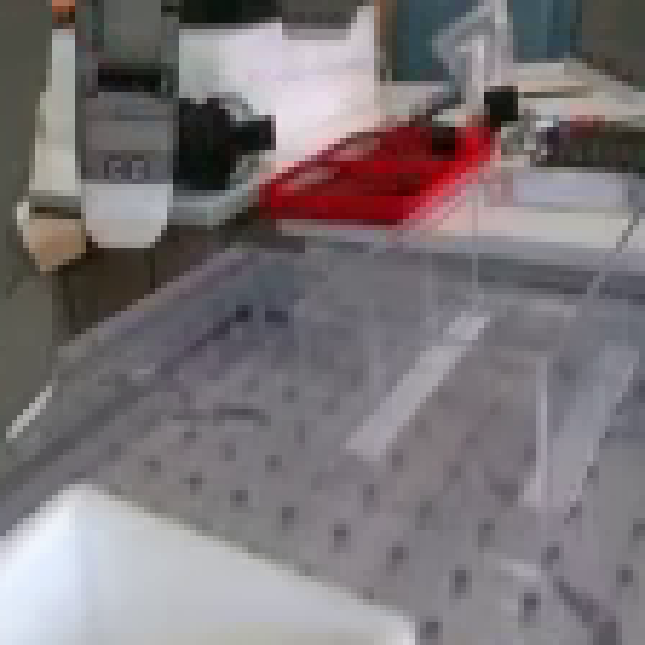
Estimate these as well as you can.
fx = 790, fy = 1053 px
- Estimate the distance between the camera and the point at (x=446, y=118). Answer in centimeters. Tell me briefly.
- Estimated at 124.7 cm.
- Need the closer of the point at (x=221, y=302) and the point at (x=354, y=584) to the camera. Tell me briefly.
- The point at (x=354, y=584), by the look of it.
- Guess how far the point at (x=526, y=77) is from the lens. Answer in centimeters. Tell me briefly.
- The camera is 140.4 cm from the point at (x=526, y=77).
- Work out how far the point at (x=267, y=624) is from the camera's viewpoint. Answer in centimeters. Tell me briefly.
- 18.7 cm.
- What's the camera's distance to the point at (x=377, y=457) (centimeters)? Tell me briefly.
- About 34.8 cm from the camera.
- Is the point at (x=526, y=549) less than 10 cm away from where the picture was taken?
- No.
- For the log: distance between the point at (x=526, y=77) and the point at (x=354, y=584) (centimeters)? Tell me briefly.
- Somewhere around 124.0 cm.
